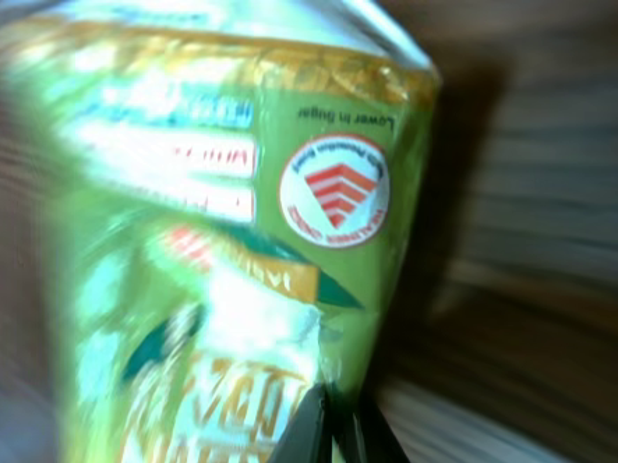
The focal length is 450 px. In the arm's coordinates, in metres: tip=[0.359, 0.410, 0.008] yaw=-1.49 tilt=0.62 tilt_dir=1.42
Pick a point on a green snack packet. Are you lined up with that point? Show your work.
Green snack packet: pixel (223, 117)
Going straight down, the gripper lands at: (380, 377)
Offset right in the picture ≈ -0.043 m
Offset up in the picture ≈ 0.059 m
Picture right, in the arm's axes = (cos(yaw), sin(yaw)) = (cos(-1.49), sin(-1.49)) = (0.081, -0.997)
Picture up, in the arm's axes = (-sin(yaw), cos(yaw)) = (0.997, 0.081)
Move = offset right × picture right + offset up × picture up = -0.043 × (0.081, -0.997) + 0.059 × (0.997, 0.081) = (0.055, 0.048) m
New position = tip + move = (0.359, 0.410) + (0.055, 0.048) = (0.414, 0.458) m
Distance to move = √(0.055² + 0.048²) = 0.073 m
Lined up (within 0.02 m)? 0.073 ≥ 0.02, so no
